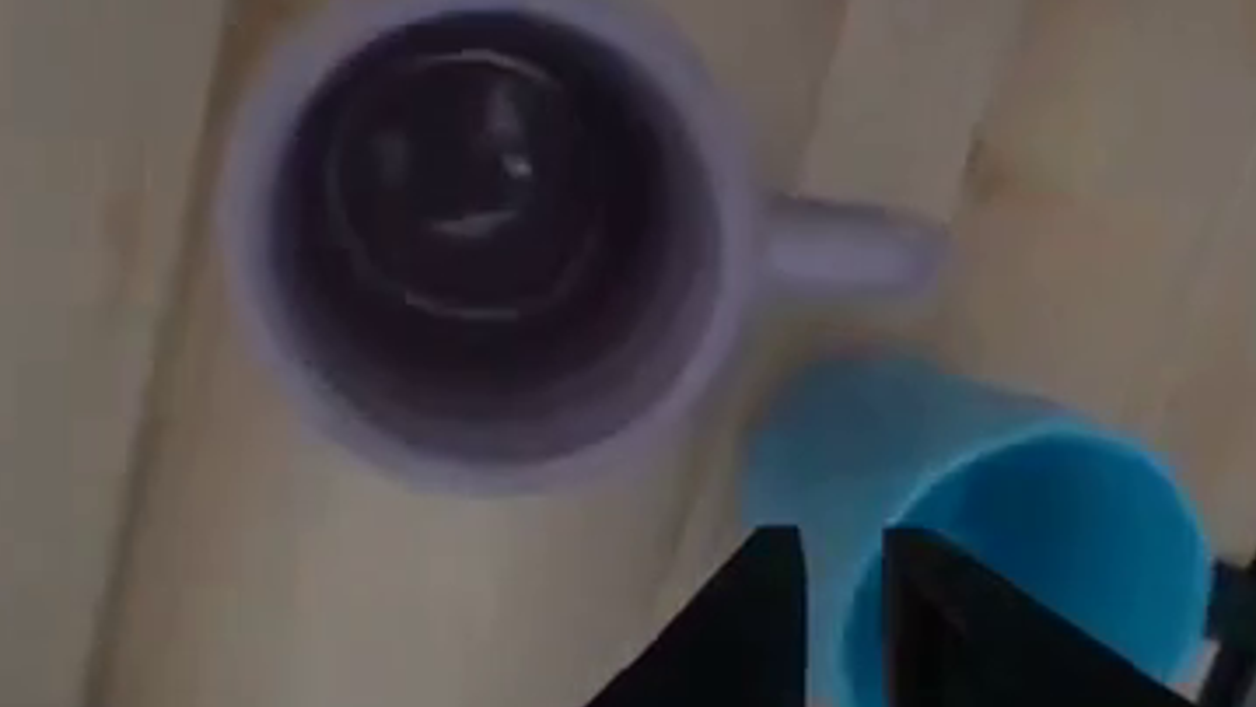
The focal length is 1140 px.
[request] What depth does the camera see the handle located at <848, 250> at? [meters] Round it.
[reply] 0.20 m
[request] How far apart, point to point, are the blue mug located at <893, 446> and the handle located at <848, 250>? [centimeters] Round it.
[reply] 5 cm
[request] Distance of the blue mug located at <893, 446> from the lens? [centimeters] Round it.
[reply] 24 cm
